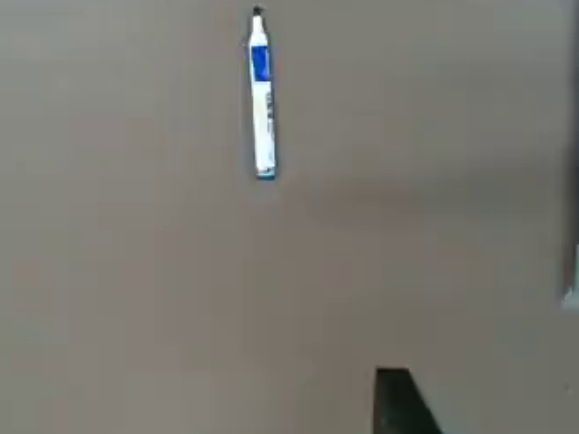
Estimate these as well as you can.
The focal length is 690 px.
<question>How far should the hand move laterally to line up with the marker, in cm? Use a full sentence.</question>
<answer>For the fingers to line up with the marker, the hand should shift 3.7 centimeters right.</answer>
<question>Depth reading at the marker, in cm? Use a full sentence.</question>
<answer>The marker is at a depth of 54.5 centimeters.</answer>
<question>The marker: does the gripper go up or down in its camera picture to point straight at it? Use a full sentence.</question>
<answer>Judging by the wrist camera, the tool tip reaches alignment with the marker by moving up.</answer>
